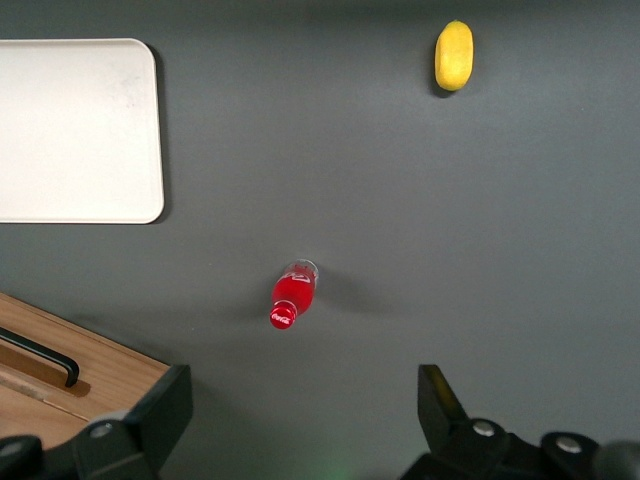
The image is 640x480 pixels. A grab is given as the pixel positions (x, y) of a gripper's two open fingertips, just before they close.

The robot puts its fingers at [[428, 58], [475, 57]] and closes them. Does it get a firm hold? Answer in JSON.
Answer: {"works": true}

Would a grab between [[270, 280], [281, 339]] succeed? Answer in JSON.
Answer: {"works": true}

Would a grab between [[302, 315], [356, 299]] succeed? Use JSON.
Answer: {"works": false, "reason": "finger_hits_object"}

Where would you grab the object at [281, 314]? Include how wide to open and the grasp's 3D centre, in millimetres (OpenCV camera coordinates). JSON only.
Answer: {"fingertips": [[266, 298], [307, 313]], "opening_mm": 52, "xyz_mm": [-45, 78, 458]}

